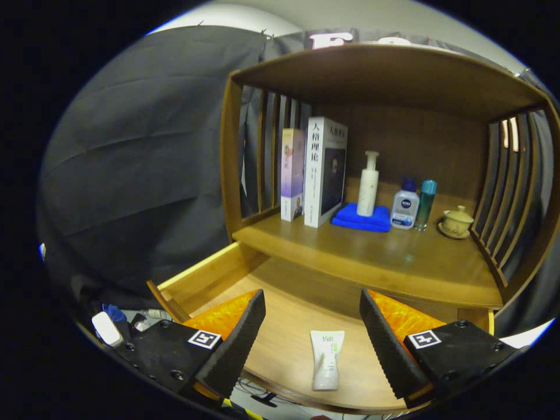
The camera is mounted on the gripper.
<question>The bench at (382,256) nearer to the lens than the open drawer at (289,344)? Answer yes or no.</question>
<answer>No</answer>
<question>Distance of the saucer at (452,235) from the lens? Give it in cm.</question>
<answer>~30 centimeters</answer>
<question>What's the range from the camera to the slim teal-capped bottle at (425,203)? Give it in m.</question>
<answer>~0.34 meters</answer>
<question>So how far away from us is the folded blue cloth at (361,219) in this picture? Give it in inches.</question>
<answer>~15 inches</answer>
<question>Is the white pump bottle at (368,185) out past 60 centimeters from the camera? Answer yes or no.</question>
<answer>No</answer>
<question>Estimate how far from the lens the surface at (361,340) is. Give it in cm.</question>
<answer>~22 centimeters</answer>
